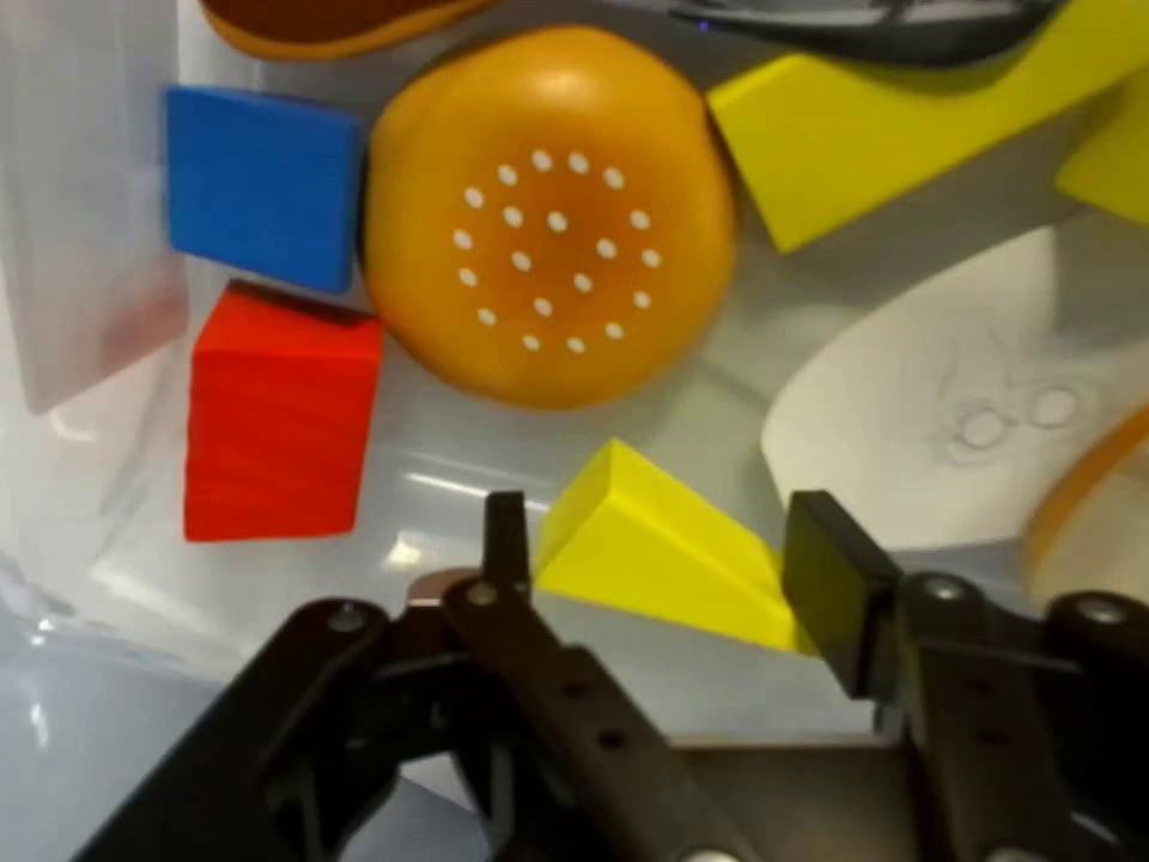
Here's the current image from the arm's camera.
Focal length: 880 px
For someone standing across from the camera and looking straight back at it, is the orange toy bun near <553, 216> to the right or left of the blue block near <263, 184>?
Left
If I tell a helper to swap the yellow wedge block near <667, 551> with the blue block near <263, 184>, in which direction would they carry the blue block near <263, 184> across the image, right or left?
Right
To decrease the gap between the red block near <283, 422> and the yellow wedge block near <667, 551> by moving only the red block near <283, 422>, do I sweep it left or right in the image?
Right
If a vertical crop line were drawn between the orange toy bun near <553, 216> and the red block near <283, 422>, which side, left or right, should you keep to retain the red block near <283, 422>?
Left
